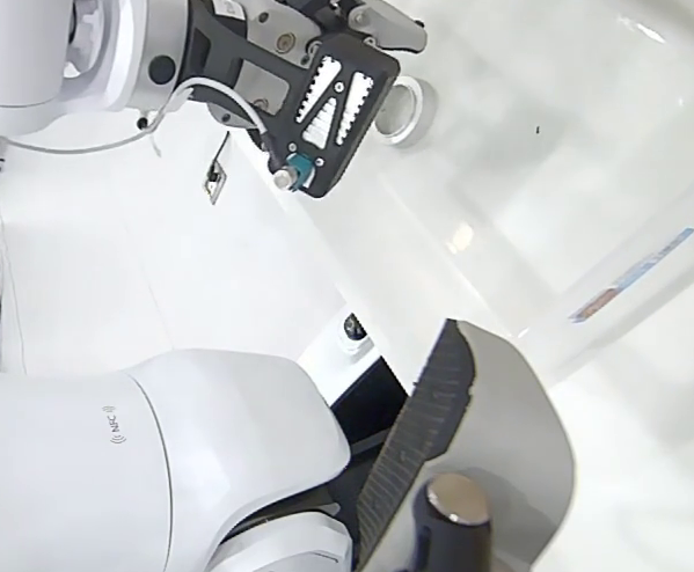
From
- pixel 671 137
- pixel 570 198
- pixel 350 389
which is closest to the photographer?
pixel 671 137

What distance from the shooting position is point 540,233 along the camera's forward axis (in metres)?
0.388

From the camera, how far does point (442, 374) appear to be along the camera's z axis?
0.352 ft

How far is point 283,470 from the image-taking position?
1.583 ft

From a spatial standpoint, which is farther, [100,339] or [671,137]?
[100,339]

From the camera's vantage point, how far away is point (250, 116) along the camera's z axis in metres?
0.288

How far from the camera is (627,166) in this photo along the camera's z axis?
35.6cm

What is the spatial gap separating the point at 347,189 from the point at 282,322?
44.84 inches

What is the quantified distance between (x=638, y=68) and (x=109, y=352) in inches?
100.42

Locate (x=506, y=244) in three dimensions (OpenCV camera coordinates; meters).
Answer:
(0.096, -0.025, 0.403)

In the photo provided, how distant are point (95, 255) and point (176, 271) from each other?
0.917 meters

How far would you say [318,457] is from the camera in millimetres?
518

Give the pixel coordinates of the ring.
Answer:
(406,104)

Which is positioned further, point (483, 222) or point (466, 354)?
point (483, 222)

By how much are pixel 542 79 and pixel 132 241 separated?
234.0 centimetres

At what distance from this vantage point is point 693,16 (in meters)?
0.334

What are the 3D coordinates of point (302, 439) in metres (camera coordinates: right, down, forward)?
(-0.043, 0.142, 0.514)

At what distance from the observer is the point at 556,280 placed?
379 mm
